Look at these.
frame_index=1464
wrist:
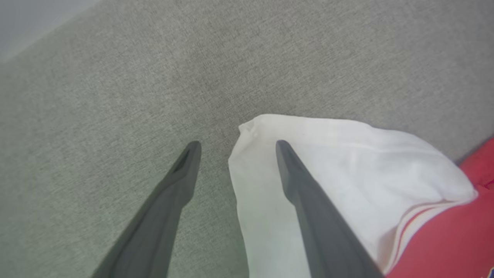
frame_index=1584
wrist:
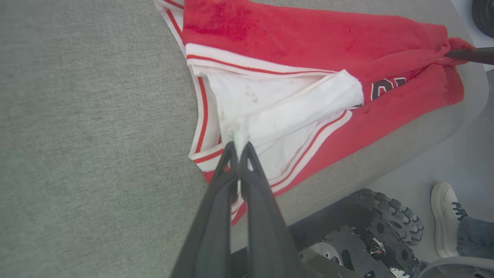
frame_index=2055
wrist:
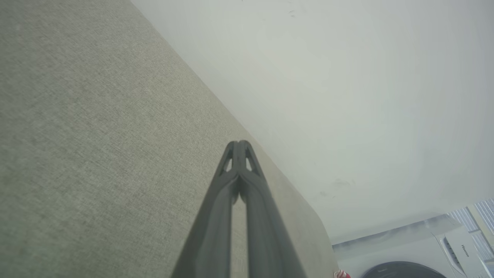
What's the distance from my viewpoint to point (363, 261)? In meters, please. 1.029
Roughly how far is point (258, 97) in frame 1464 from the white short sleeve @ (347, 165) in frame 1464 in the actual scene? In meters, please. 0.072
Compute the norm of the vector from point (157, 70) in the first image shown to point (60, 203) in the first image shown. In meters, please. 0.112
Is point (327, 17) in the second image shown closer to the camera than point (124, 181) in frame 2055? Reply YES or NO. NO
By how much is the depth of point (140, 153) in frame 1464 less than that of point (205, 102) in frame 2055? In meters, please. 0.228
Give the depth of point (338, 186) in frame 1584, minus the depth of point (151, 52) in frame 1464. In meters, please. 0.086
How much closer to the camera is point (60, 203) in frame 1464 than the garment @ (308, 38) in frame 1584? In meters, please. 0.082
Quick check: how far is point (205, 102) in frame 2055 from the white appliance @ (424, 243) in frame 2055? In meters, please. 1.330
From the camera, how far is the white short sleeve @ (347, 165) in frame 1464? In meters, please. 0.120
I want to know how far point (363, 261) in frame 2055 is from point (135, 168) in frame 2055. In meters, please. 1.330
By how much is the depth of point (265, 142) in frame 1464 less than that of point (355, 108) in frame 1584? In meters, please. 0.085
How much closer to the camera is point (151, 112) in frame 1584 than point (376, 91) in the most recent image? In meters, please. 0.462
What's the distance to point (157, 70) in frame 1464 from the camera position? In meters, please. 0.128
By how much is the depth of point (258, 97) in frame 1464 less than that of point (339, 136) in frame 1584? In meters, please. 0.070
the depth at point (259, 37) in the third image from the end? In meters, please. 0.129
